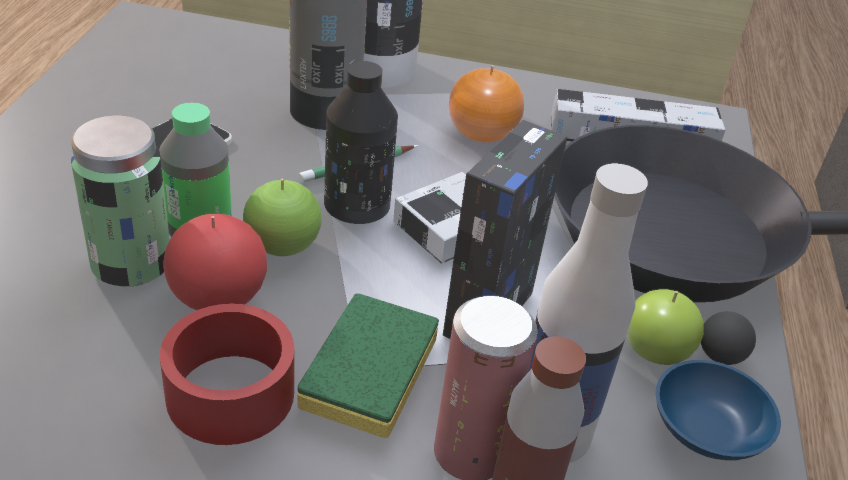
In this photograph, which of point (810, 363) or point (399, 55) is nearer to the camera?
point (399, 55)

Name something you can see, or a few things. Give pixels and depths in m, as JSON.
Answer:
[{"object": "bottle", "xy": [544, 415], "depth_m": 0.551}, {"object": "sponge", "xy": [368, 365], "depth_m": 0.686}]

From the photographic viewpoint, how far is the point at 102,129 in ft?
2.315

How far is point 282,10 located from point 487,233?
0.800 metres

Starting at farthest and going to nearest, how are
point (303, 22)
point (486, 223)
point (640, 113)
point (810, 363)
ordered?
point (810, 363), point (640, 113), point (303, 22), point (486, 223)

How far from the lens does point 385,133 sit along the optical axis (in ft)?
2.620

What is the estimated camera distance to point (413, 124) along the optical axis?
99.1cm

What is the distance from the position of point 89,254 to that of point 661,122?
58.1 cm

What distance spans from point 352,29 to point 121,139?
29.2 centimetres

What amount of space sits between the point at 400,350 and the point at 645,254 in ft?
0.908

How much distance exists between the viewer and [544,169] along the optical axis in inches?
26.64

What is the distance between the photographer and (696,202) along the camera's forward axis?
0.922 m

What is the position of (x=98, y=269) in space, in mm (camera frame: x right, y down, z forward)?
(-264, 24, 750)

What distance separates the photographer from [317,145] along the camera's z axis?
94.6cm

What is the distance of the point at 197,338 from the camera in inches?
27.00

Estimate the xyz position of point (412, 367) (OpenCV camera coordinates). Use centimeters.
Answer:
(-0.9, 9.5, 68.9)

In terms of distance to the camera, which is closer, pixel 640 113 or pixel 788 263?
pixel 788 263

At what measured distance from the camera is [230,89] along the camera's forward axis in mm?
1014
